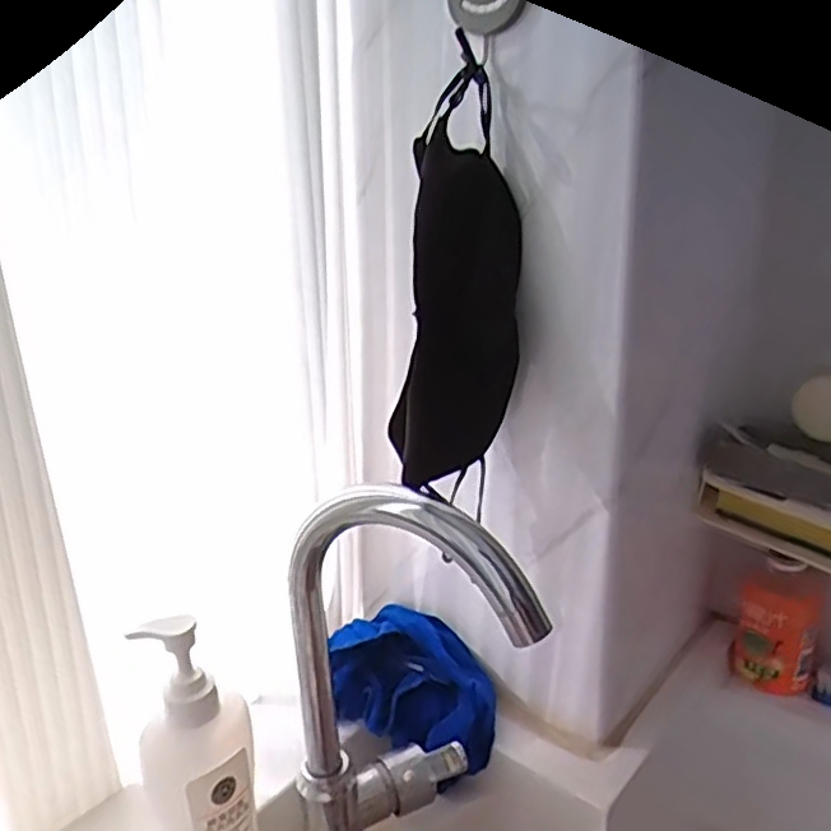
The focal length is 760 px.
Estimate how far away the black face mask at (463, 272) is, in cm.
52.1
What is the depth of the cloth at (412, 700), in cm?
64.4
